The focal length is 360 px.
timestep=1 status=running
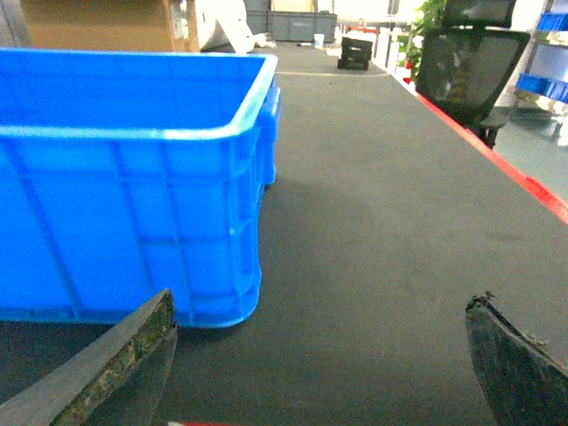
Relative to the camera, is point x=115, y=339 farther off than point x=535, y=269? no
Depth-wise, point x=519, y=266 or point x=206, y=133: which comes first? point x=206, y=133
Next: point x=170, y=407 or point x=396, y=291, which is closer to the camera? point x=170, y=407
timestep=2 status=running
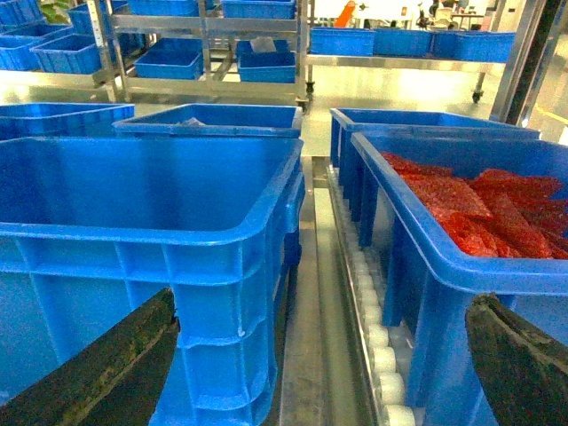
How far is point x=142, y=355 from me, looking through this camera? about 81 millimetres
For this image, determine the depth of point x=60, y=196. about 556 millimetres
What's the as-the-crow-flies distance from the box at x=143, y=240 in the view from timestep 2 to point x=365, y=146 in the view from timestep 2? about 378 millimetres
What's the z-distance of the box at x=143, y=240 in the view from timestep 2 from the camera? about 194 millimetres
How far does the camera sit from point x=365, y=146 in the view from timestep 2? about 503 millimetres
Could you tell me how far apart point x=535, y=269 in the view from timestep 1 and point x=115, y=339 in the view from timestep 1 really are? about 424 millimetres
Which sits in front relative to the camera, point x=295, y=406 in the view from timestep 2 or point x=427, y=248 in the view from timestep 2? point x=427, y=248 in the view from timestep 2
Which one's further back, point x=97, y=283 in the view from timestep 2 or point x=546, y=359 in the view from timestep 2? point x=97, y=283 in the view from timestep 2
